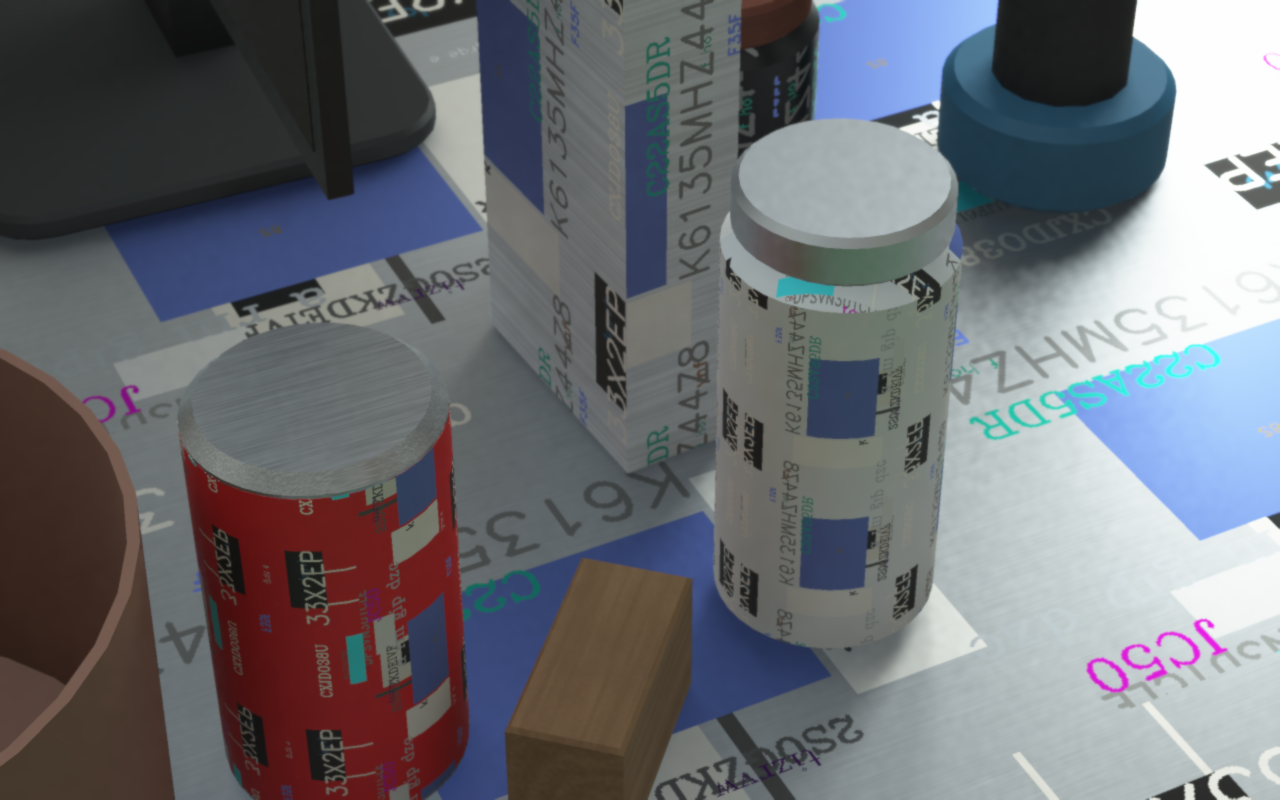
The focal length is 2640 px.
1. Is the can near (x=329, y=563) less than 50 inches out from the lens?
yes
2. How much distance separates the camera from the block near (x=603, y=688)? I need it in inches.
26.6 inches
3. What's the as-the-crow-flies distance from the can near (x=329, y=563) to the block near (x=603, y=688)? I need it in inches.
3.4 inches
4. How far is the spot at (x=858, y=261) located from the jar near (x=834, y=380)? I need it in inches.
1.4 inches
